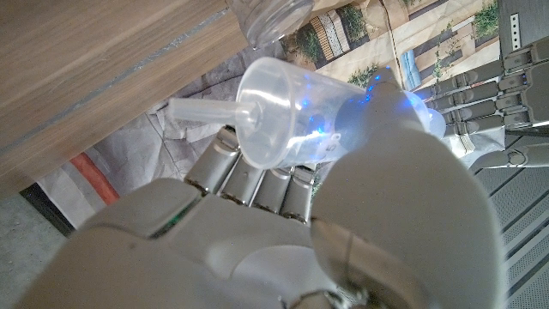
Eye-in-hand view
Please verify whether the lens is less than 0.27 m from the cup at (274, 17).
Answer:
Yes
I need to know: is the spot at (484, 117) nearer the camera than the spot at (71, 32) is?
Answer:
No
Depth of the spot at (413, 23) from the viewer? Roughly is fine.
Answer:
It's about 0.63 m away.
Tell me the depth offset from the spot at (91, 73) to the spot at (400, 19). Roughly is fine.
Answer:
Estimated 0.37 m.
how far away is the spot at (477, 27) from the camera in this shot
Roughly is fine.
Answer:
0.70 m from the camera.
Give an estimate of the distance between the spot at (484, 117) and the cup at (274, 17). Roughly is fine.
Answer:
About 0.28 m.
Guess how far the spot at (318, 15) is from the lens. Roughly is fine.
Answer:
Close to 0.58 m.
What's the spatial distance between the spot at (477, 27) and the spot at (91, 73)? Roughly is fine.
Answer:
1.12 m or so.
